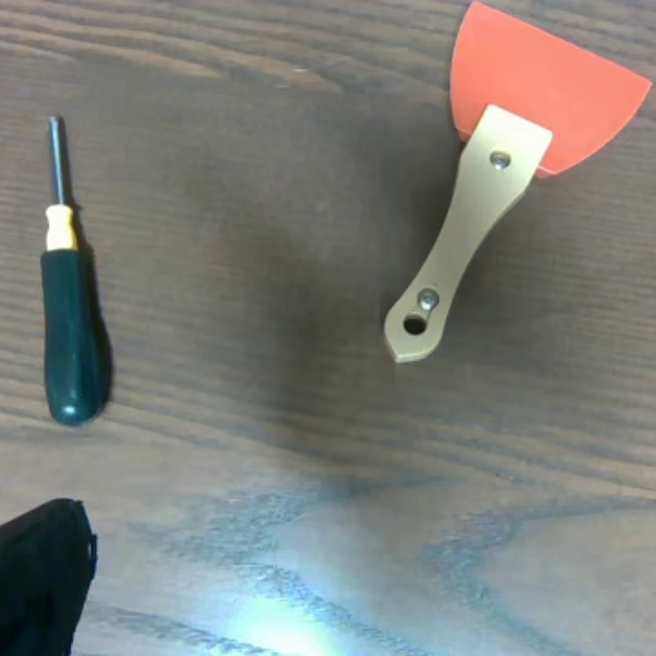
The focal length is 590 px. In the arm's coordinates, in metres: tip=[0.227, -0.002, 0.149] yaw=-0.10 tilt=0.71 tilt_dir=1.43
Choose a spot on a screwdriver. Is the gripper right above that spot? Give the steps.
Screwdriver: at (73, 358)
Where the gripper would land: (365, 503)
Gap right in the image ≈ -0.122 m
Gap up in the image ≈ 0.057 m
Image right, in the arm's axes = (cos(yaw), sin(yaw)) = (cos(-0.10), sin(-0.10)) = (0.995, -0.100)
Image up, in the arm's axes = (-sin(yaw), cos(yaw)) = (0.100, 0.995)
Move = gap right · image right + gap up · image up = -0.122 · (0.995, -0.100) + 0.057 · (0.100, 0.995) = (-0.116, 0.069) m
New position = tip + move = (0.227, -0.002) + (-0.116, 0.069) = (0.111, 0.067) m
Length of the move = √((-0.116)² + 0.069²) = 0.135 m
Lined up (within 0.02 m)? 0.135 ≥ 0.02, so no
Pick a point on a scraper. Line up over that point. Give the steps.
Scraper: at (547, 101)
Where the gripper would land: (365, 503)
Gap right in the image ≈ 0.086 m
Gap up in the image ≈ 0.187 m
Image right, in the arm's axes = (cos(yaw), sin(yaw)) = (cos(-0.10), sin(-0.10)) = (0.995, -0.100)
Image up, in the arm's axes = (-sin(yaw), cos(yaw)) = (0.100, 0.995)
Move = gap right · image right + gap up · image up = 0.086 · (0.995, -0.100) + 0.187 · (0.100, 0.995) = (0.104, 0.177) m
New position = tip + move = (0.227, -0.002) + (0.104, 0.177) = (0.331, 0.175) m
Length of the move = √(0.104² + 0.177²) = 0.205 m
Lined up before the move (within 0.02 m)? 0.205 ≥ 0.02, so no
